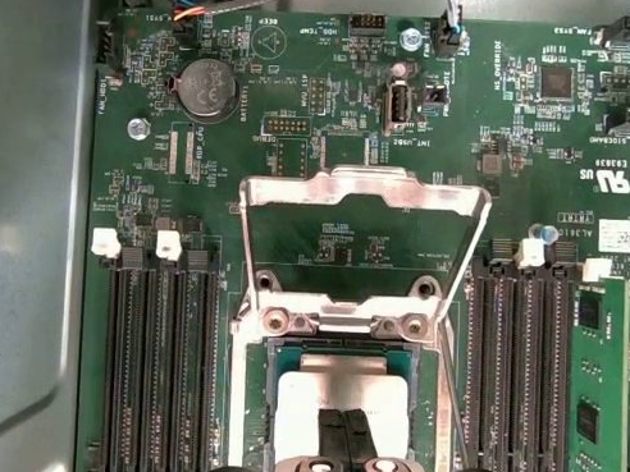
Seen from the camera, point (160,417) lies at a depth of 172 mm.
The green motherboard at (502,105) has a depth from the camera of 178 mm.
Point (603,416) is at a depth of 152 mm.
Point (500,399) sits 172 mm from the camera.
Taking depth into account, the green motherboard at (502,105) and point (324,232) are 77 mm apart.
